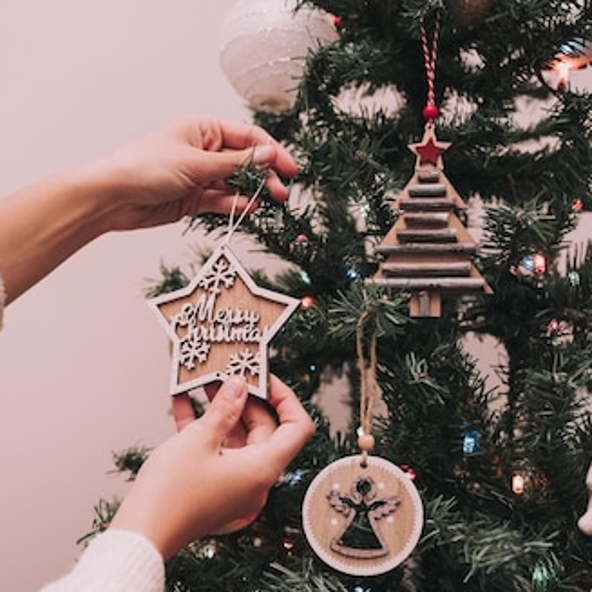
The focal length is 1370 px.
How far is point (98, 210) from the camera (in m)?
0.795
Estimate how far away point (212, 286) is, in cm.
75.9
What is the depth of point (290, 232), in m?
0.808
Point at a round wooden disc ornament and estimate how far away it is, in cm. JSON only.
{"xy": [362, 515], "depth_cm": 73.4}
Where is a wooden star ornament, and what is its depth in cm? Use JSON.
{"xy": [221, 324], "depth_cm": 75.3}
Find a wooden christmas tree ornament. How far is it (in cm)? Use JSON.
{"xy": [429, 236], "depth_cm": 74.3}
